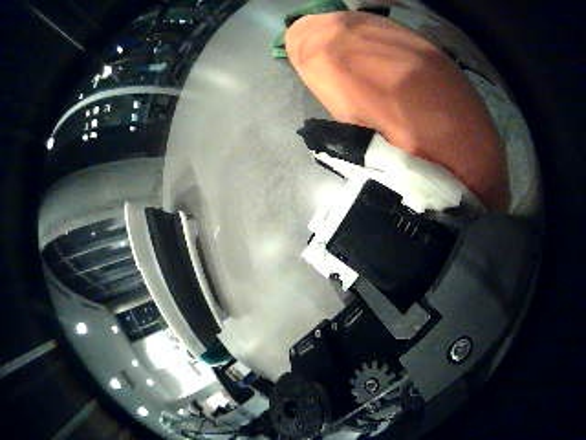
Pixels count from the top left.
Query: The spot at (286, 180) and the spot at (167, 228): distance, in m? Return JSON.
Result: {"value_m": 0.226}
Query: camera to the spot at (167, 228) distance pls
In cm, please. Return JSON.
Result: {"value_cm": 18.5}
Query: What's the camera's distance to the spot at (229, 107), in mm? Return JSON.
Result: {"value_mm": 129}
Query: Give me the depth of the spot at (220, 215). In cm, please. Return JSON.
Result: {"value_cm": 17.8}
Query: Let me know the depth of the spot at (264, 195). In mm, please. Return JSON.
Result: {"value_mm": 122}
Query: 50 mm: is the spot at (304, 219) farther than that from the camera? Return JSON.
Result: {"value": true}
